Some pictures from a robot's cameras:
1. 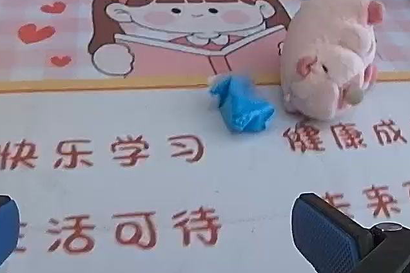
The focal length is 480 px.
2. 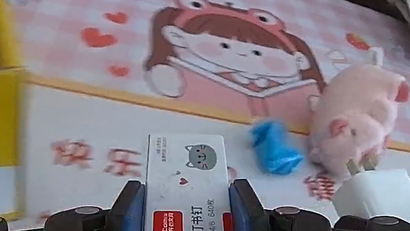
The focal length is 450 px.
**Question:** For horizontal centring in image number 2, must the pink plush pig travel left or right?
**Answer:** Left

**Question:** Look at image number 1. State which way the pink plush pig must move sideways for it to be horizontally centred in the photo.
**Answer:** Left

